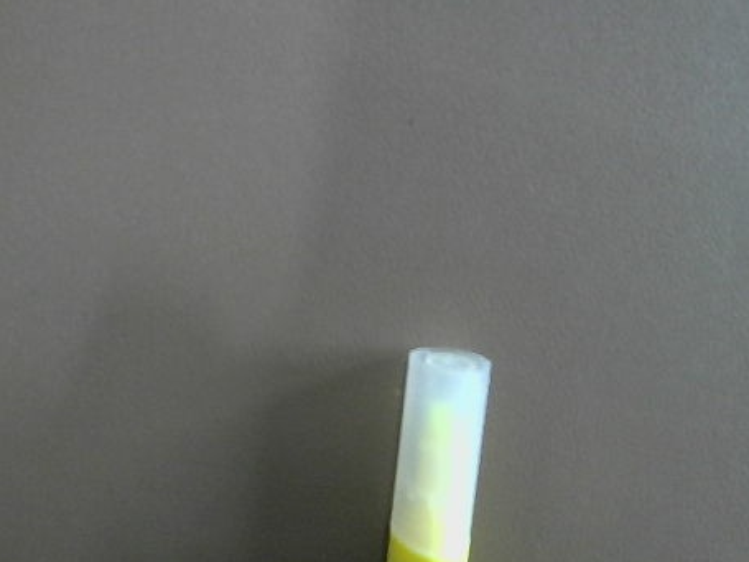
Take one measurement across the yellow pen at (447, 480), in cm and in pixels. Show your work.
Actual span ~ 1.5 cm
Edges: (395, 475), (476, 484)
Span in the image = sqrt((476 - 395)**2 + (484 - 475)**2) = 81 px
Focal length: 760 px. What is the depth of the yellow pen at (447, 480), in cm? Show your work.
Depth = focal length * actual span / span in the image = 760 * 1.5 / 81 = 14.1 cm
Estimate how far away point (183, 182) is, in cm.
14.6
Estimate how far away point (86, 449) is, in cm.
15.1
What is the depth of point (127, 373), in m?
0.150
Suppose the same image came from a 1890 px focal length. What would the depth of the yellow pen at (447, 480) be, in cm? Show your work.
Depth = focal length * actual span / span in the image = 1890 * 1.5 / 81 = 35.0 cm
